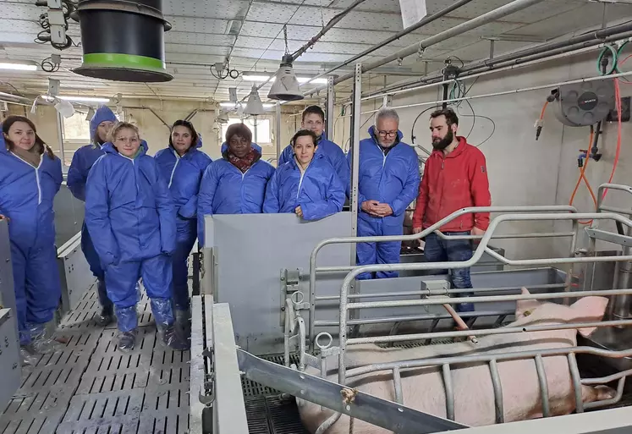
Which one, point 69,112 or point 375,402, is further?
point 69,112

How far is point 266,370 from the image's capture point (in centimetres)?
130

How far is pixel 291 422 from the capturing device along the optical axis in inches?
77.2

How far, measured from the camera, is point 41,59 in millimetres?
6207

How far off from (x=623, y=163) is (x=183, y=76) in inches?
265

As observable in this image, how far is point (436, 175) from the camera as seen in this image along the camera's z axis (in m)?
2.89

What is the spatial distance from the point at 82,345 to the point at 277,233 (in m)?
1.70

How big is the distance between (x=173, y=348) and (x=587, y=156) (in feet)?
12.6

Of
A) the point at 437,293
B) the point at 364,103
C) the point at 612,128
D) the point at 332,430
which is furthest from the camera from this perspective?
the point at 364,103

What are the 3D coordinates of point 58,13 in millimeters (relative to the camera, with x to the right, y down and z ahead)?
(-1097, -870, 1791)

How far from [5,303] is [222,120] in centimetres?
751

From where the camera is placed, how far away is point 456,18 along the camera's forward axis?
12.6ft

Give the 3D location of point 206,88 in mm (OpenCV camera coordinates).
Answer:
(-2402, -2830, 9242)

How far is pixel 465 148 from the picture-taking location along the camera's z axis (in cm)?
272

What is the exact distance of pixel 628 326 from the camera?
87.6 inches

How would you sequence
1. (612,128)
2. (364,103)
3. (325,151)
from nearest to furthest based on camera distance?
(325,151), (612,128), (364,103)

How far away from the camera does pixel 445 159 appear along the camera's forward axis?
2785mm

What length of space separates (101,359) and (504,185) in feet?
15.2

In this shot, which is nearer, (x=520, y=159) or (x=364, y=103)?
(x=520, y=159)

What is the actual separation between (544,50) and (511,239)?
219cm

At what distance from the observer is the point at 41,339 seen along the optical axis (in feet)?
9.41

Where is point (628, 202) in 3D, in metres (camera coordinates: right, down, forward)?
(2.63, -0.12, 3.54)

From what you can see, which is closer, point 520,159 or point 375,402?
point 375,402
